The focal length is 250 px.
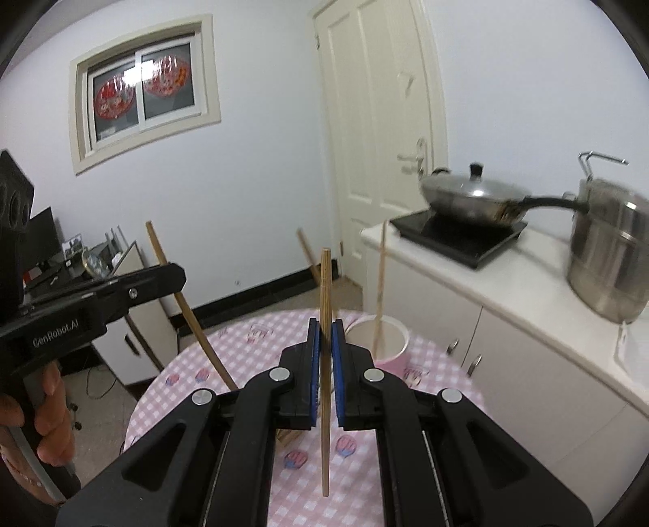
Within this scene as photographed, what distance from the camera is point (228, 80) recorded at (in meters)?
1.167

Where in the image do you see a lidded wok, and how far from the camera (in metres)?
[475,199], 0.454 metres

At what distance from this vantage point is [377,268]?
66.5 cm

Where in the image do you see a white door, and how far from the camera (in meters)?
(381,122), 1.078 meters

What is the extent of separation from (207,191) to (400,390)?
1599 mm

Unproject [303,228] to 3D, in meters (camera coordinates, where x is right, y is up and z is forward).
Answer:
(-0.141, 0.258, 1.794)

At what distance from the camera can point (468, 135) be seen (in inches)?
28.12

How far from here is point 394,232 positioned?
679mm

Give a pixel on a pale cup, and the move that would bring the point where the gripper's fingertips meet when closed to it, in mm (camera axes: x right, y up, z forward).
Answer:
(383, 342), offset (82, -70, 194)

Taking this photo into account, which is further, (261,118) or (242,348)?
(261,118)

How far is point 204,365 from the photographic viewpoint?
40.3 cm

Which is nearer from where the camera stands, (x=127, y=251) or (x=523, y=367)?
(x=523, y=367)

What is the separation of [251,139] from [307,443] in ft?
5.171

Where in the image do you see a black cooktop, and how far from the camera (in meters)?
(458, 235), 0.529 meters

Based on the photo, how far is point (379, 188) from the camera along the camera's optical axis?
1292 millimetres

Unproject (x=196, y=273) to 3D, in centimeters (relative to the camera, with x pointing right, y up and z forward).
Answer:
(-86.0, -6.2, 155.3)

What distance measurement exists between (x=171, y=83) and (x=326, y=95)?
3.407ft

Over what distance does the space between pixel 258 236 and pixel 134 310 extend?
958mm

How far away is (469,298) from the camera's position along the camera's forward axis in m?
0.416

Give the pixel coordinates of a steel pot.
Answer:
(609, 264)

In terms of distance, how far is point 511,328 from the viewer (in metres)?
0.336

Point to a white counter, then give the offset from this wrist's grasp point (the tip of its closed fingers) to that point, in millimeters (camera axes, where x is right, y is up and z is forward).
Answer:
(507,292), offset (347, -16, 249)

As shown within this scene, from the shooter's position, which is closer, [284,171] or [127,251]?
[127,251]
